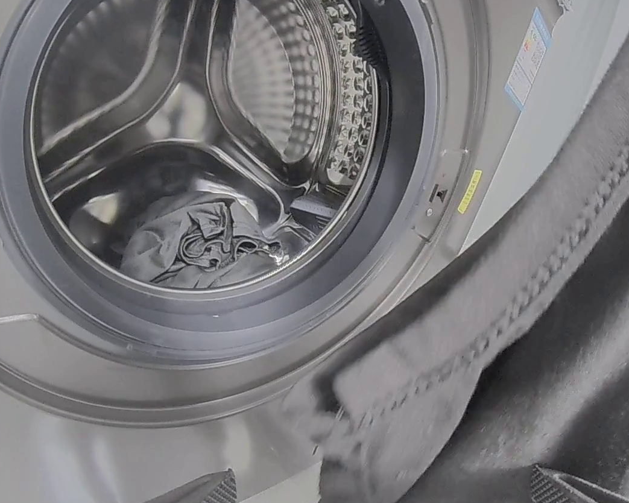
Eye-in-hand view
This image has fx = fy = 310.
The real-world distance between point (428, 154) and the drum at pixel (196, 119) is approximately 33 centimeters.
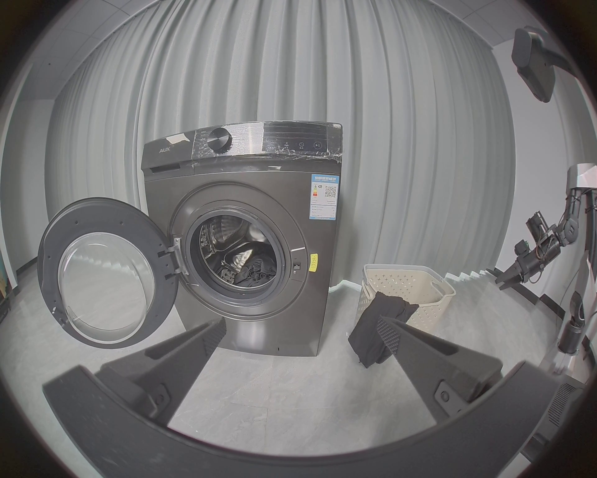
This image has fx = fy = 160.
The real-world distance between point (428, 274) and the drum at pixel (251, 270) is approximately 87 centimeters.
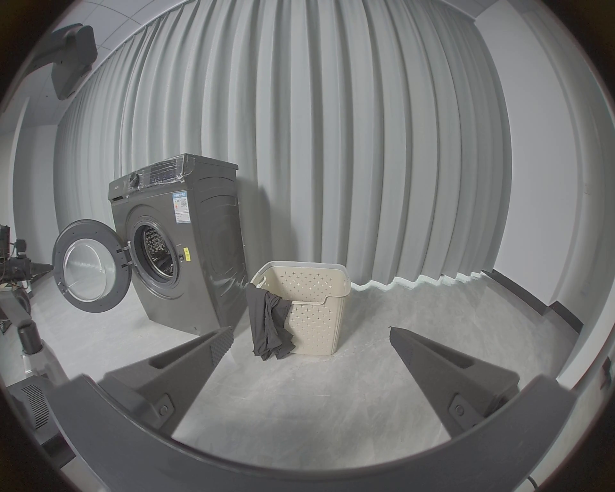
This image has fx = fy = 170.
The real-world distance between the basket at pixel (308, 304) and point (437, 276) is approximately 122 centimeters.
